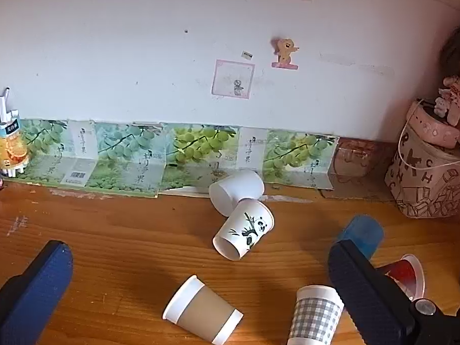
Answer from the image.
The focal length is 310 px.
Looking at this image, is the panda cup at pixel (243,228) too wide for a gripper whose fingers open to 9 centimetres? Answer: No
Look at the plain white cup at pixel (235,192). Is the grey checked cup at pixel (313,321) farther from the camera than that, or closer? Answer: closer
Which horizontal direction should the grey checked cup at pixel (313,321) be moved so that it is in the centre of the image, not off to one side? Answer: left
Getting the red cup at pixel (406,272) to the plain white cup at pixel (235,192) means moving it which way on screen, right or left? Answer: left
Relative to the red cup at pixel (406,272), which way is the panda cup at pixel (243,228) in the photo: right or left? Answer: left
